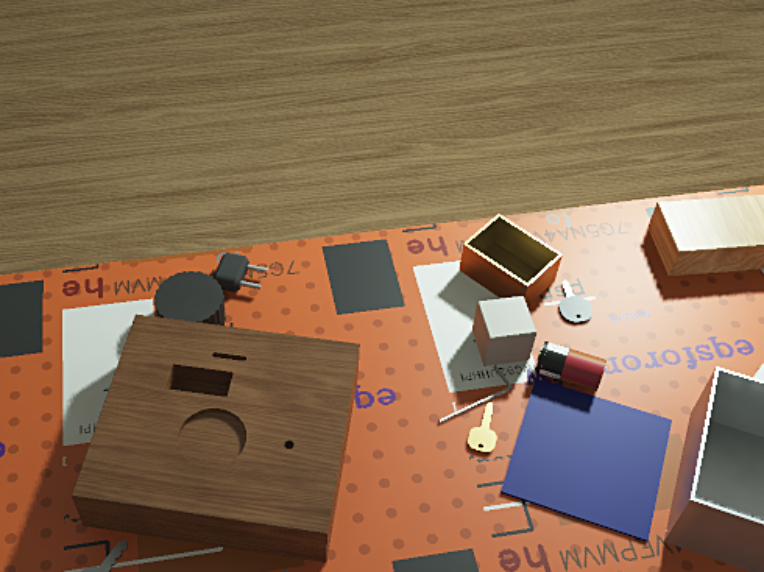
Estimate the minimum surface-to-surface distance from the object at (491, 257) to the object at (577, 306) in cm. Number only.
0.7
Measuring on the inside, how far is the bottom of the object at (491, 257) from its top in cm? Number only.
3.2
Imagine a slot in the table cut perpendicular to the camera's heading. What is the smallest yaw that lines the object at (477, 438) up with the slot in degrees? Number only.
75
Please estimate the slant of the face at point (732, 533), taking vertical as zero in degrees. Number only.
0
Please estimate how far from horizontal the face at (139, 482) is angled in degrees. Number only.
0
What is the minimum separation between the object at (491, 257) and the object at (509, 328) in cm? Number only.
1.4
